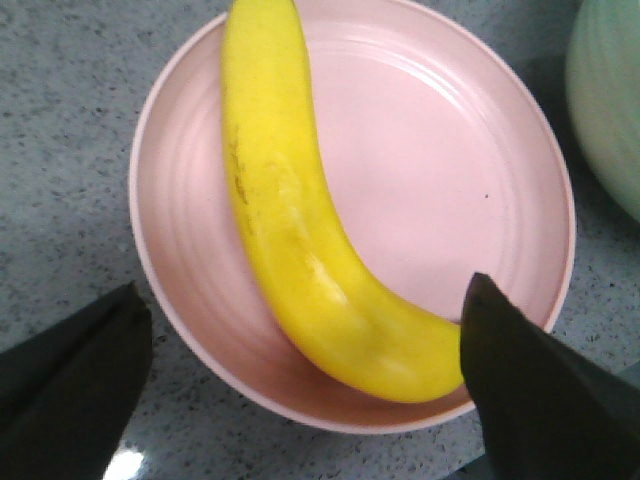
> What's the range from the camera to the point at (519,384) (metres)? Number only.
0.086
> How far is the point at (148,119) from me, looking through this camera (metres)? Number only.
0.193
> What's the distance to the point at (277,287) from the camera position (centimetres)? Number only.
17.6
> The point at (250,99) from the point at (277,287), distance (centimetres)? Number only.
7.2
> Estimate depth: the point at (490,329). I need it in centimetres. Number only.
9.7
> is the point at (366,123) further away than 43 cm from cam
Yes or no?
no
